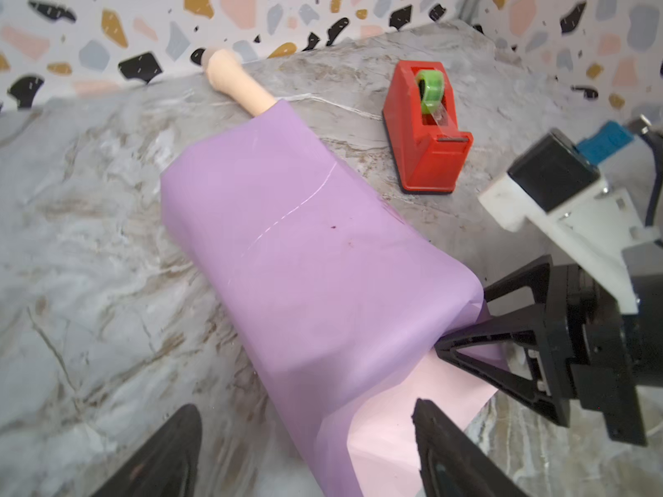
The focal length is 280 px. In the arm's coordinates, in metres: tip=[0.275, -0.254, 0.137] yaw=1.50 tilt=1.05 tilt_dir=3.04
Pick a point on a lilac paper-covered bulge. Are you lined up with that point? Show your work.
Lilac paper-covered bulge: pixel (343, 295)
Where the gripper would land if lowered vertically: (299, 437)
Offset right in the image ≈ 0.023 m
Offset up in the image ≈ 0.065 m
Image right, in the arm's axes = (cos(yaw), sin(yaw)) = (cos(1.50), sin(1.50)) = (0.071, 0.997)
Image up, in the arm's axes = (-sin(yaw), cos(yaw)) = (-0.997, 0.071)
Move = offset right × image right + offset up × image up = 0.023 × (0.071, 0.997) + 0.065 × (-0.997, 0.071) = (-0.063, 0.028) m
Goal = tip + move = (0.275, -0.254) + (-0.063, 0.028) = (0.212, -0.226) m
Length of the move = √((-0.063)² + 0.028²) = 0.069 m
Lined up (within 0.02 m)? 0.069 ≥ 0.02, so no
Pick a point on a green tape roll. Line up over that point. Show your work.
Green tape roll: pixel (428, 76)
Where the gripper would land if lowered vertically: (299, 437)
Offset right in the image ≈ 0.139 m
Offset up in the image ≈ 0.322 m
Image right, in the arm's axes = (cos(yaw), sin(yaw)) = (cos(1.50), sin(1.50)) = (0.071, 0.997)
Image up, in the arm's axes = (-sin(yaw), cos(yaw)) = (-0.997, 0.071)
Move = offset right × image right + offset up × image up = 0.139 × (0.071, 0.997) + 0.322 × (-0.997, 0.071) = (-0.311, 0.161) m
Goal = tip + move = (0.275, -0.254) + (-0.311, 0.161) = (-0.036, -0.093) m
Length of the move = √((-0.311)² + 0.161²) = 0.350 m
Lined up before moving (within 0.02 m)? 0.350 ≥ 0.02, so no
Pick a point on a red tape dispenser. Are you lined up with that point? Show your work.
Red tape dispenser: pixel (431, 147)
Where the gripper would land if lowered vertically: (299, 437)
Offset right in the image ≈ 0.130 m
Offset up in the image ≈ 0.235 m
Image right, in the arm's axes = (cos(yaw), sin(yaw)) = (cos(1.50), sin(1.50)) = (0.071, 0.997)
Image up, in the arm's axes = (-sin(yaw), cos(yaw)) = (-0.997, 0.071)
Move = offset right × image right + offset up × image up = 0.130 × (0.071, 0.997) + 0.235 × (-0.997, 0.071) = (-0.225, 0.146) m
Goal = tip + move = (0.275, -0.254) + (-0.225, 0.146) = (0.050, -0.108) m
Length of the move = √((-0.225)² + 0.146²) = 0.268 m
Lined up (within 0.02 m)? 0.268 ≥ 0.02, so no
